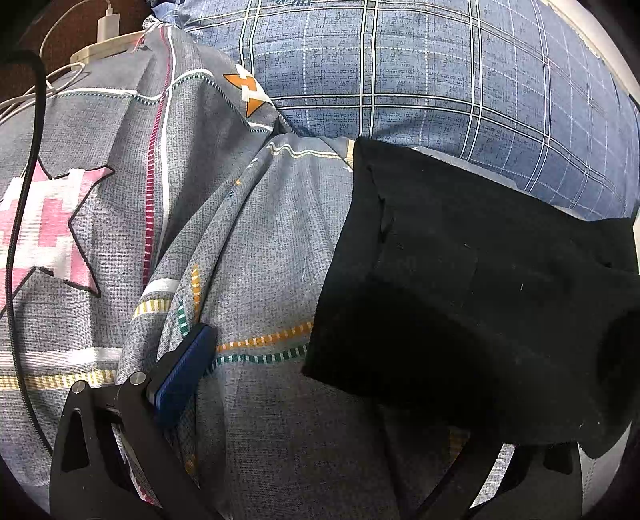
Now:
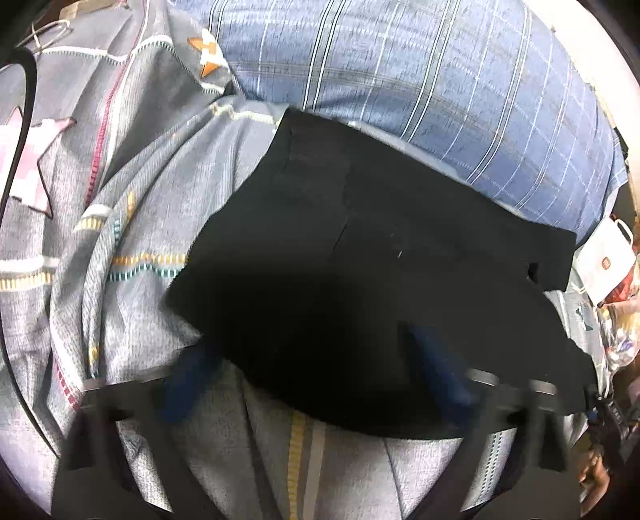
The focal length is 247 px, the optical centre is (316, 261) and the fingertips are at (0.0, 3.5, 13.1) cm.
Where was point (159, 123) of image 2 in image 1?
[213, 169]
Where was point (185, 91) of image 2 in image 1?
[235, 132]
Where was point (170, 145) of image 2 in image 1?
[236, 195]
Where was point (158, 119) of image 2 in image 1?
[212, 166]
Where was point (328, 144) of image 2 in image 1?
[410, 177]
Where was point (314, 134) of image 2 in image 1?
[395, 168]
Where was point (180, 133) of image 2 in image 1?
[244, 180]
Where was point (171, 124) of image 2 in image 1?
[227, 170]
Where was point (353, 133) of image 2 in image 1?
[427, 161]
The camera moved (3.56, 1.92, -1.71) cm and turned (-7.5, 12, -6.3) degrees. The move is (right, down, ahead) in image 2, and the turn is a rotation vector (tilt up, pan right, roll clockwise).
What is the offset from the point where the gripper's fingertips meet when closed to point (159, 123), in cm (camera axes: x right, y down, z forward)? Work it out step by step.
Match in image 1: (213, 169)
Lens distortion: too large to triangulate
Depth ≈ 15.8 cm
Right of the camera ≈ -13.9 cm
Down from the camera ≈ -12.2 cm
From the fingertips = (right, down, depth) - fingertips = (-13.9, -12.2, 15.8) - (0.0, 3.5, 13.1) = (-13.9, -15.7, 2.7) cm
Is that point where the fingertips would close? no
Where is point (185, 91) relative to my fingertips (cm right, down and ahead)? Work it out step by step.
Match in image 1: (235, 132)
Lens distortion: too large to triangulate
Depth ≈ 19.0 cm
Right of the camera ≈ -14.1 cm
Down from the camera ≈ -18.3 cm
From the fingertips = (right, down, depth) - fingertips = (-14.1, -18.3, 19.0) - (0.0, 3.5, 13.1) = (-14.1, -21.8, 5.9) cm
Is that point where the fingertips would close? no
